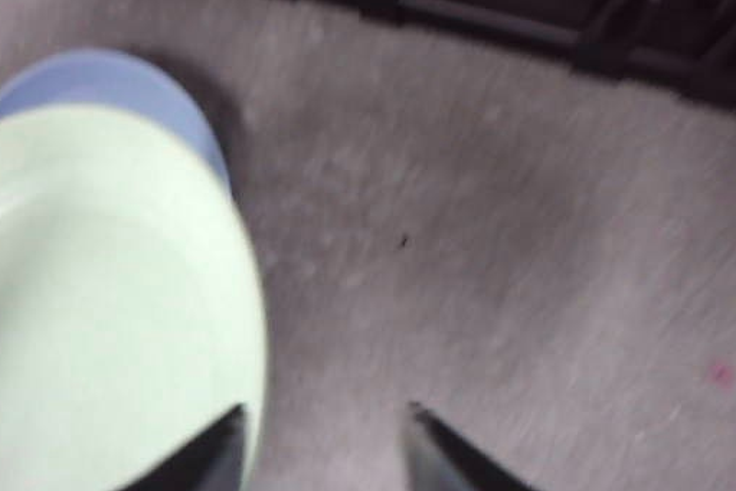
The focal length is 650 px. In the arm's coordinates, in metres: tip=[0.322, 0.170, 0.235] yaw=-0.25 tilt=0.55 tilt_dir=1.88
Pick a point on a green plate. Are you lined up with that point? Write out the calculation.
Green plate: pixel (66, 321)
Going straight down, the gripper lands at: (465, 389)
Offset right in the picture ≈ -0.135 m
Offset up in the picture ≈ 0.028 m
Picture right, in the arm's axes = (cos(yaw), sin(yaw)) = (cos(-0.25), sin(-0.25)) = (0.969, -0.247)
Picture up, in the arm's axes = (-sin(yaw), cos(yaw)) = (0.247, 0.969)
Move = offset right · picture right + offset up · picture up = -0.135 · (0.969, -0.247) + 0.028 · (0.247, 0.969) = (-0.124, 0.060) m
Goal = tip + move = (0.322, 0.170) + (-0.124, 0.060) = (0.198, 0.230) m
Distance to move = √((-0.124)² + 0.060²) = 0.138 m
Lined up (within 0.02 m)? 0.138 ≥ 0.02, so no
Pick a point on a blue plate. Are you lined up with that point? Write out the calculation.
Blue plate: pixel (95, 77)
Going straight down, the gripper lands at: (465, 389)
Offset right in the picture ≈ -0.207 m
Offset up in the picture ≈ 0.175 m
Picture right, in the arm's axes = (cos(yaw), sin(yaw)) = (cos(-0.25), sin(-0.25)) = (0.969, -0.247)
Picture up, in the arm's axes = (-sin(yaw), cos(yaw)) = (0.247, 0.969)
Move = offset right · picture right + offset up · picture up = -0.207 · (0.969, -0.247) + 0.175 · (0.247, 0.969) = (-0.157, 0.221) m
Goal = tip + move = (0.322, 0.170) + (-0.157, 0.221) = (0.165, 0.391) m
Distance to move = √((-0.157)² + 0.221²) = 0.271 m
Lined up (within 0.02 m)? 0.271 ≥ 0.02, so no
